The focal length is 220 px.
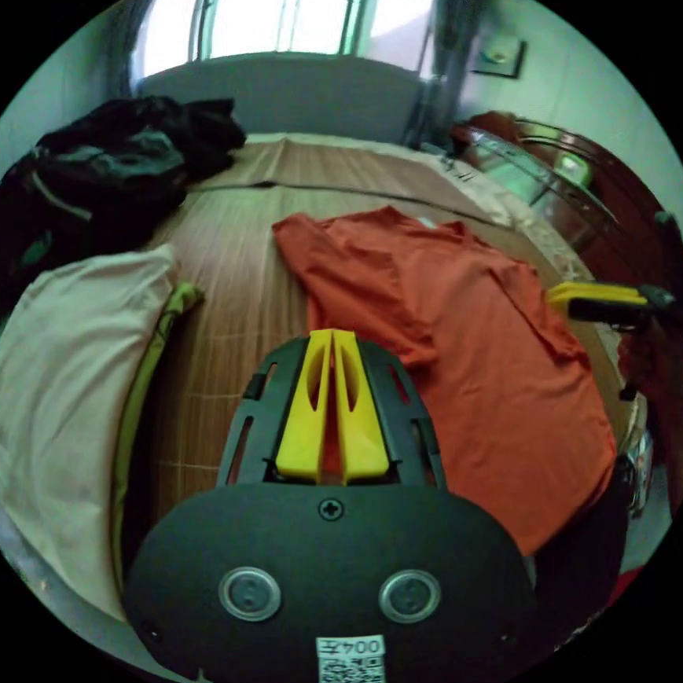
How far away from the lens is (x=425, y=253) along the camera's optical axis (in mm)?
478

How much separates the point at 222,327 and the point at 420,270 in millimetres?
387

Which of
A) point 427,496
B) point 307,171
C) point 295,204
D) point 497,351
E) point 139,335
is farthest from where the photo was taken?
point 307,171

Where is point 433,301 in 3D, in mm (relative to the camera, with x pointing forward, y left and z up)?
(389, -171, 74)

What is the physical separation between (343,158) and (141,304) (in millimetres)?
1122

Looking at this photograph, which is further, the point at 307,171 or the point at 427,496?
the point at 307,171

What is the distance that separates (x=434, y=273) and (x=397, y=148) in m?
1.536

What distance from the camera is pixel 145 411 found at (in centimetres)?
20.9

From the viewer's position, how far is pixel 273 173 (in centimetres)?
60.5

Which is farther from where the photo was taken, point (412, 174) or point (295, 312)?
point (412, 174)

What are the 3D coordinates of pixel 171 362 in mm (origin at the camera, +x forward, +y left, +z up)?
(252, 235, -31)

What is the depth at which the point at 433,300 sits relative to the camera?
390 mm

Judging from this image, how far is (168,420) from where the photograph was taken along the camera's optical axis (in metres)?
0.214

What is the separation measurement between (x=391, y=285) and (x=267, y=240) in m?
0.268

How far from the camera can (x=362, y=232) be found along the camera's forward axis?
480mm

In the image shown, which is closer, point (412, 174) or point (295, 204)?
point (295, 204)

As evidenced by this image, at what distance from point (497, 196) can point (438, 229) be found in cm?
96.2

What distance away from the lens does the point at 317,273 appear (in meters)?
0.361

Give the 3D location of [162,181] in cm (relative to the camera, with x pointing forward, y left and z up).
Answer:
(37.1, 47.2, 42.6)

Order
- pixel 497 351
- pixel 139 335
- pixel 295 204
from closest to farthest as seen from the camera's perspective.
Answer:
pixel 139 335 < pixel 497 351 < pixel 295 204

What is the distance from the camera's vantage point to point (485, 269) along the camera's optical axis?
19.33 inches

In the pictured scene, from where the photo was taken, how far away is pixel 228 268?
14.14 inches

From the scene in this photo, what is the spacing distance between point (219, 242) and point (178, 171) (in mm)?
395
